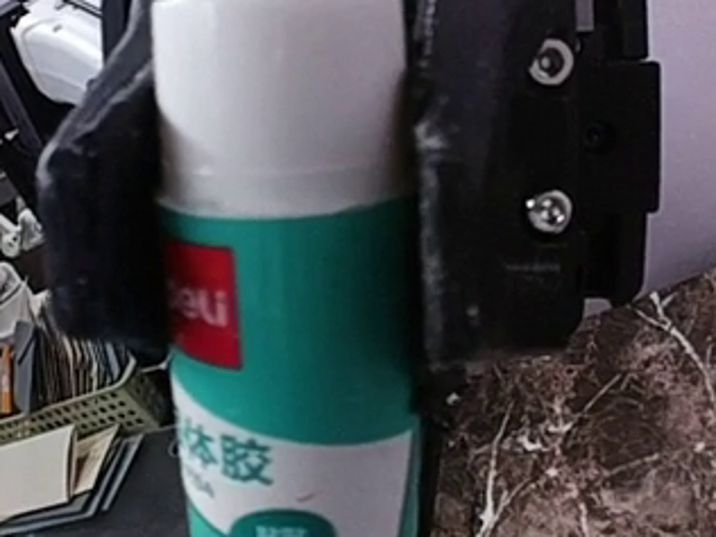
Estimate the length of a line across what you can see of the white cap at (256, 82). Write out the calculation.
Real size: about 2.0 cm
Endpoints: (156, 85), (403, 80)
Apparent size = sqrt((403 - 156)^2 + (85 - 80)^2) = 247 px
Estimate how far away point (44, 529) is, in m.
0.75
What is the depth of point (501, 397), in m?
0.59
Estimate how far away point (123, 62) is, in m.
0.07
